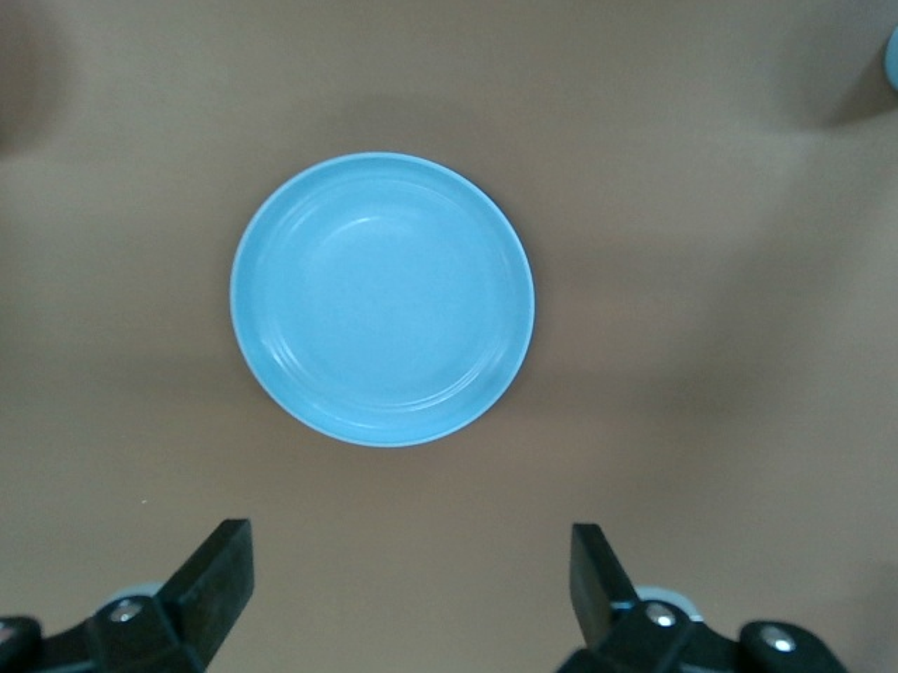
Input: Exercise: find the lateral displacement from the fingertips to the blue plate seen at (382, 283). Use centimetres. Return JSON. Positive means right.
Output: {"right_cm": -3.5}
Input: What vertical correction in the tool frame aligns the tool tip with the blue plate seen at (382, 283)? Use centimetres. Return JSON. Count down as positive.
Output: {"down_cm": -7.3}
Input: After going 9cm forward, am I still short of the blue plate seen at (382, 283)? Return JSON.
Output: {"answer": true}
